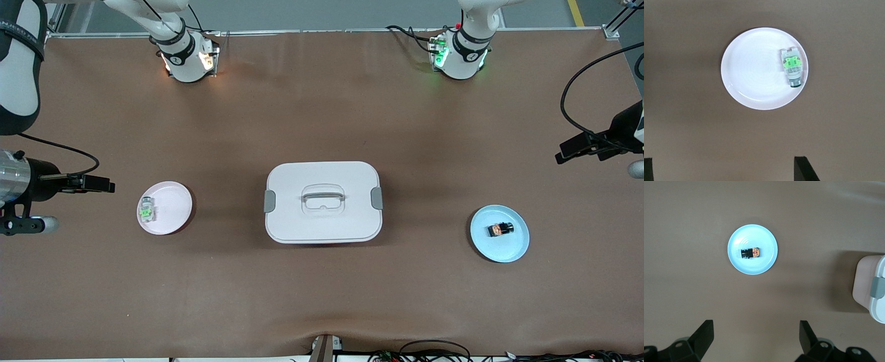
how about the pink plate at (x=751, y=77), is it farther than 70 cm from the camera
no
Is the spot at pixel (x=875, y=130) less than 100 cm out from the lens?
yes
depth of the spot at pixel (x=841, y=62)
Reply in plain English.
Somewhere near 52.7 cm.
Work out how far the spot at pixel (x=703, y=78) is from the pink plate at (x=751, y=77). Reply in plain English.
Around 10.8 cm, point to point.
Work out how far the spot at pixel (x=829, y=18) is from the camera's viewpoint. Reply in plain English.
The camera is 48.9 cm from the spot at pixel (x=829, y=18).
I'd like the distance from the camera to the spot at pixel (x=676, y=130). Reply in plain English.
Roughly 58.4 cm.
